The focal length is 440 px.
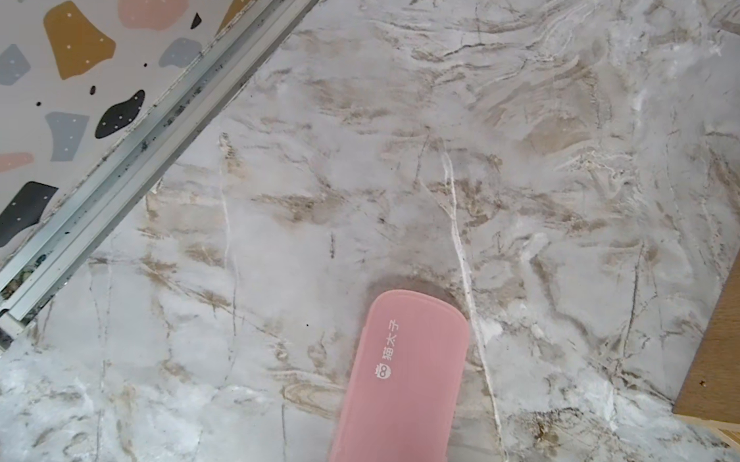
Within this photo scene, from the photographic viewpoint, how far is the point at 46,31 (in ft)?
0.884

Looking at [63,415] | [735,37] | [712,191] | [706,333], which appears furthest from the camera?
[735,37]

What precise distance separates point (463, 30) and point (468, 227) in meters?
0.160

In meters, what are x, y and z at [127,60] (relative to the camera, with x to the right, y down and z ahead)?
(-0.179, -0.116, 0.335)

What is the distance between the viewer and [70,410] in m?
0.278

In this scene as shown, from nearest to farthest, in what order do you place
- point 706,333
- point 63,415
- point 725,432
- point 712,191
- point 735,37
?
point 63,415, point 725,432, point 706,333, point 712,191, point 735,37

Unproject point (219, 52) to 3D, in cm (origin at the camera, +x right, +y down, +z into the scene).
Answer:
(-12.9, -14.1, 39.0)

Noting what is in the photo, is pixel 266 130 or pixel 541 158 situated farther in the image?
pixel 541 158

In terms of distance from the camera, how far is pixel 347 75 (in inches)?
14.17

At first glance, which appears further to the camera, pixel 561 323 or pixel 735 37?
pixel 735 37

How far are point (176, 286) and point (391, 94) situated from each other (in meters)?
0.212

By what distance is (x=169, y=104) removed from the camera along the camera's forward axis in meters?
0.377

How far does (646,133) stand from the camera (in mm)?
389

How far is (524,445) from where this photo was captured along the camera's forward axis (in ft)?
1.026

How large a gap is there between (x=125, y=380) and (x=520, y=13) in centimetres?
41.2

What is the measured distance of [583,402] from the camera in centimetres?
32.7

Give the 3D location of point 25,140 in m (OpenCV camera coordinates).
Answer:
(-0.228, -0.055, 0.298)

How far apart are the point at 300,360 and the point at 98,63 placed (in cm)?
23.9

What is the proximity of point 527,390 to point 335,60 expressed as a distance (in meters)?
0.280

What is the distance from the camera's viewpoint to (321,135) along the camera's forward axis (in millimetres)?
345

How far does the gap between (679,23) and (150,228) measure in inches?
19.07

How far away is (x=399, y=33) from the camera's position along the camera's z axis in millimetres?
376
